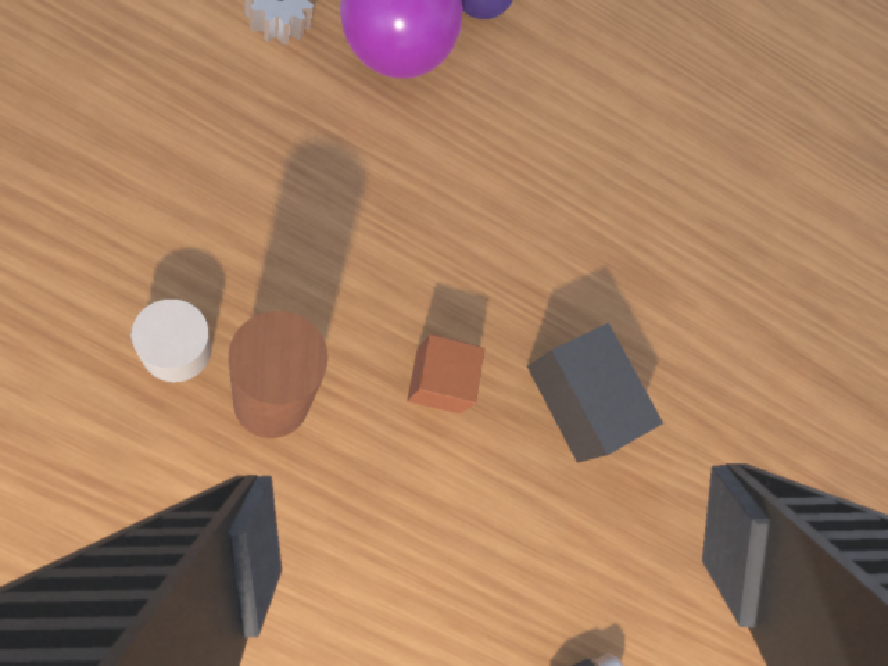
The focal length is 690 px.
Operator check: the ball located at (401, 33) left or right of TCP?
Left.

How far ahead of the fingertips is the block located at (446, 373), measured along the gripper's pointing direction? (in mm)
Around 215 mm.

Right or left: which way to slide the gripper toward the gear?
Left.

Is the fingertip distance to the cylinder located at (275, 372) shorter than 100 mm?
No.

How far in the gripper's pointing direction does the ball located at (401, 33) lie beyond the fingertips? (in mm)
Around 289 mm.

